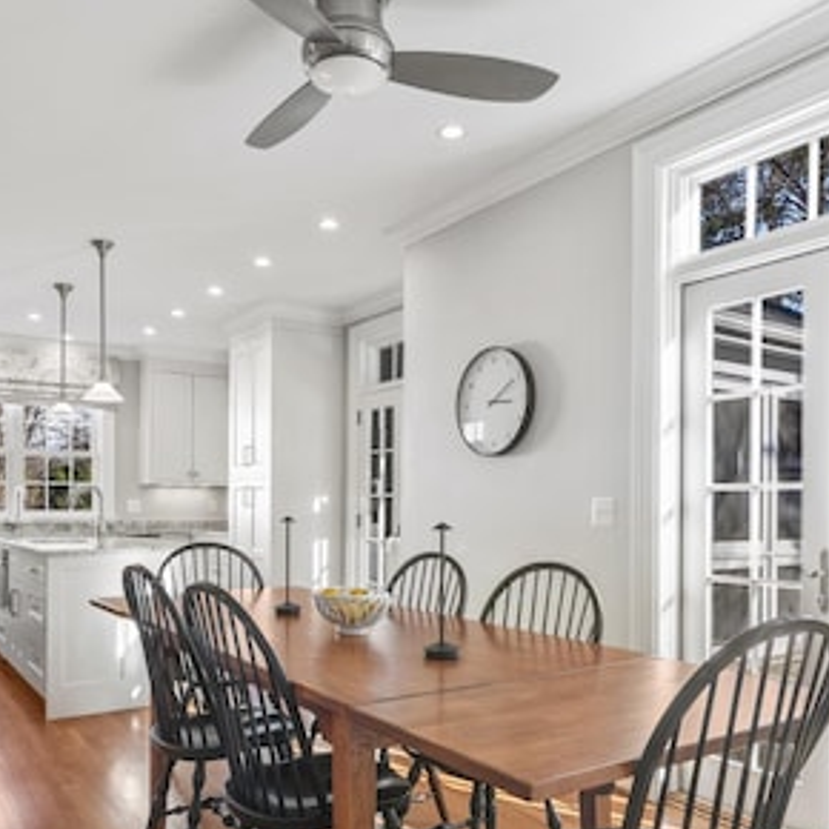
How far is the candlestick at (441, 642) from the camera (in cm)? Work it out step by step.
Edges: (441, 521), (440, 662)
True size ~ 38.8 cm
Size in the image = sqrt((441 - 440)**2 + (662 - 521)**2) = 141 px
Focal length ~ 830 px
Depth = focal length * true size / size in the image = 830 * 38.8 / 141 = 228.4 cm
